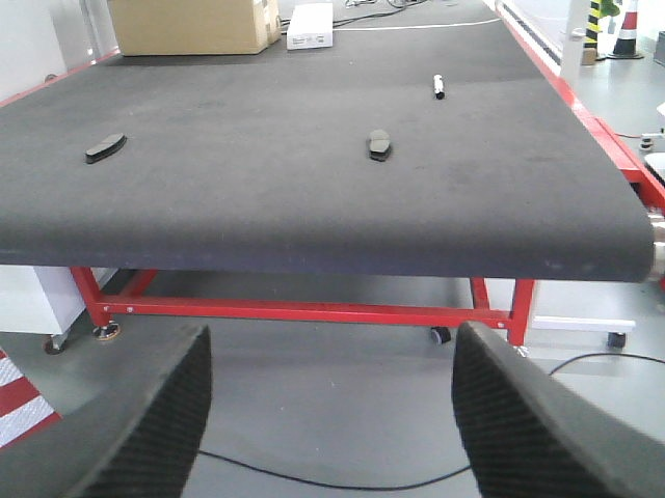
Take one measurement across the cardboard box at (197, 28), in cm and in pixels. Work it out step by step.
Actual size ≈ 51.7 cm
Endpoints: (113, 28), (280, 28)
Size in the image = 280 - 113 = 167 px
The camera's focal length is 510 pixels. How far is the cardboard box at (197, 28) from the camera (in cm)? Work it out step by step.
Distance = focal length × actual size / size in the image = 510 × 51.7 / 167 = 157.9 cm
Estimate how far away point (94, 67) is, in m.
1.60
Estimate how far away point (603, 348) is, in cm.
148.3
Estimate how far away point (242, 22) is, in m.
1.52
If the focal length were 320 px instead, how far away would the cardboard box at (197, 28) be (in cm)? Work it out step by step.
Distance = focal length × actual size / size in the image = 320 × 51.7 / 167 = 99.1 cm
